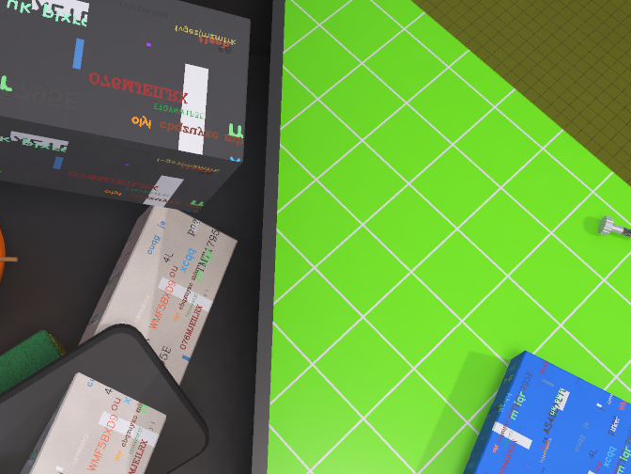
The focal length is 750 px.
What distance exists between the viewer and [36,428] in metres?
0.334

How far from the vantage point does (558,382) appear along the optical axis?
1.353 ft

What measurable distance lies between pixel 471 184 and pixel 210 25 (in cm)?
22.0

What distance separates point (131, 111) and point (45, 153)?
1.71 inches

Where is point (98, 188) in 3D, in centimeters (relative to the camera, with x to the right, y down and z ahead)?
(-10.3, -2.3, 34.8)

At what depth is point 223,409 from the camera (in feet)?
1.370

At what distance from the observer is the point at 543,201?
482mm

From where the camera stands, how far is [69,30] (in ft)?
0.986

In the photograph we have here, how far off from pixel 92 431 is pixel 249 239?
0.537ft

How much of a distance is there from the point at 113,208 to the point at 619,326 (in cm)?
31.5

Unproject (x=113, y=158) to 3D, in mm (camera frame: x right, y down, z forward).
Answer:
(-86, -34, 315)

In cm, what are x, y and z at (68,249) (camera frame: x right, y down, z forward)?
(-15.0, 0.8, 44.4)

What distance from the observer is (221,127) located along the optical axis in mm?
317

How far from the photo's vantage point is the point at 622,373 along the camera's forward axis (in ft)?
1.460

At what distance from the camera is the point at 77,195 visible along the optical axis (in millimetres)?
457

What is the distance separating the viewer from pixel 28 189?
456 mm

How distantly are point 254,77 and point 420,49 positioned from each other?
0.382 ft

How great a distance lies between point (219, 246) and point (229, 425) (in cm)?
10.6
